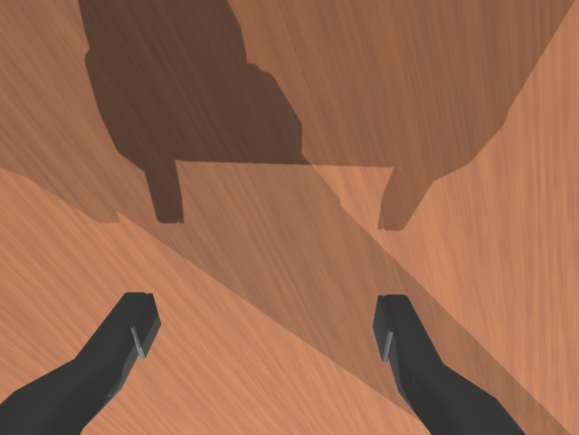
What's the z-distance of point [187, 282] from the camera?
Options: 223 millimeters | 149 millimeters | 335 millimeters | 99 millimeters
149 millimeters
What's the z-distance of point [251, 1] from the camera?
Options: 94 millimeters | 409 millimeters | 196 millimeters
94 millimeters
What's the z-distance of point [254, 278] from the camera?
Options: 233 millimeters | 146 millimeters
146 millimeters
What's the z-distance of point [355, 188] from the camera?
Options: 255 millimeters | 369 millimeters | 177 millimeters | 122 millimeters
122 millimeters
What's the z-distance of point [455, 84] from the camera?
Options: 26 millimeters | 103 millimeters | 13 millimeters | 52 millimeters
103 millimeters
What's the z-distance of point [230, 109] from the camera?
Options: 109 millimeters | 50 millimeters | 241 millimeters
109 millimeters
